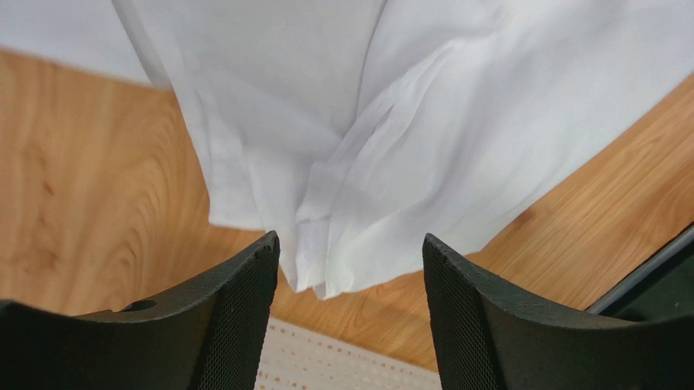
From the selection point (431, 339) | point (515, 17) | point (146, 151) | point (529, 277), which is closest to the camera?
point (515, 17)

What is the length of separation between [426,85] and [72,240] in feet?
0.986

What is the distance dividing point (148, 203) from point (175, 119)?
0.073 m

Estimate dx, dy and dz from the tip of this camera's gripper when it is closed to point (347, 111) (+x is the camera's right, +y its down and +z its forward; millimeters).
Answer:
(-2, -77, 86)

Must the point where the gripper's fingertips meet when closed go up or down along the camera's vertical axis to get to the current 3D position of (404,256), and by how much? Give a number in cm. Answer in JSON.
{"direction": "down", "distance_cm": 2.8}

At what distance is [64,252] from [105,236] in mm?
42

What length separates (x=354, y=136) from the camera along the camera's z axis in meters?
0.243

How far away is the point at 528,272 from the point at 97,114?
349 mm

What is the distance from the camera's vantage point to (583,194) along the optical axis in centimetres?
26.3

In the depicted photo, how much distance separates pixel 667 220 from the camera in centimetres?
27.3

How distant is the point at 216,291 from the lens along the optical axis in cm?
8.4

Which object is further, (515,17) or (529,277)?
(529,277)

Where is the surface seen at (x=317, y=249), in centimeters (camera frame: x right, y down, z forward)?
(-2.7, 4.1, 28.0)

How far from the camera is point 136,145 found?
247 millimetres

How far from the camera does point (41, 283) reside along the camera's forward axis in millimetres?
302

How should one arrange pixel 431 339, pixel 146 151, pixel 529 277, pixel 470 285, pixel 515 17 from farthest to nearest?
pixel 431 339 > pixel 529 277 > pixel 146 151 > pixel 515 17 > pixel 470 285

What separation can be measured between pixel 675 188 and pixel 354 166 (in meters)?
0.241

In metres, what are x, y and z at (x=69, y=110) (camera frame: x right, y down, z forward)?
(-0.191, -0.059, 0.236)

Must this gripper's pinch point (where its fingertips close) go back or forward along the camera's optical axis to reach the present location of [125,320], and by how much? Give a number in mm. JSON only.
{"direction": "back", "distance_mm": 92}

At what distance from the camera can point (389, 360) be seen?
13.25 inches

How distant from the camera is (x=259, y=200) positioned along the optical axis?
0.868ft

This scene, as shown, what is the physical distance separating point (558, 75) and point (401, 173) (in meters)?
0.118

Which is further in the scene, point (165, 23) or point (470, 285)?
point (165, 23)

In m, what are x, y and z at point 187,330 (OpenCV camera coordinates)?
(-0.031, 0.025, 0.066)

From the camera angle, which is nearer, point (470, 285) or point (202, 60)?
point (470, 285)

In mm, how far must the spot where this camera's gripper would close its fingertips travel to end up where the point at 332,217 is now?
121

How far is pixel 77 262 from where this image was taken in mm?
293
